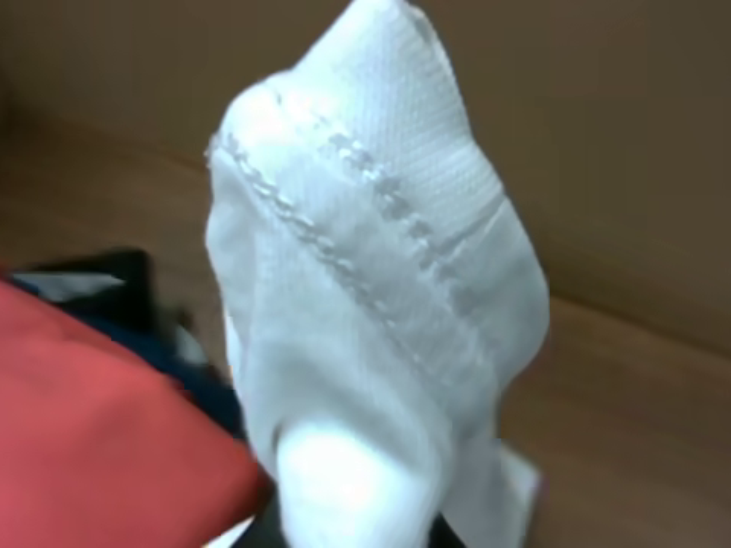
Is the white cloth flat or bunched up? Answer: Bunched up
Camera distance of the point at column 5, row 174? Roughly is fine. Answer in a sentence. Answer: The point at column 5, row 174 lies at roughly 465 mm from the camera.
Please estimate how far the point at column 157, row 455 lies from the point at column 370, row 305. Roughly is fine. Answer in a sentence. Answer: The Euclidean distance from the point at column 157, row 455 to the point at column 370, row 305 measures 197 mm.
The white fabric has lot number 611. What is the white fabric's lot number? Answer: 611
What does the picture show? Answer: A bunched piece of white stitched fabric is held up close to the camera, with a blurry red item at the left and a brown surface behind.
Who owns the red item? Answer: The photo can't show that
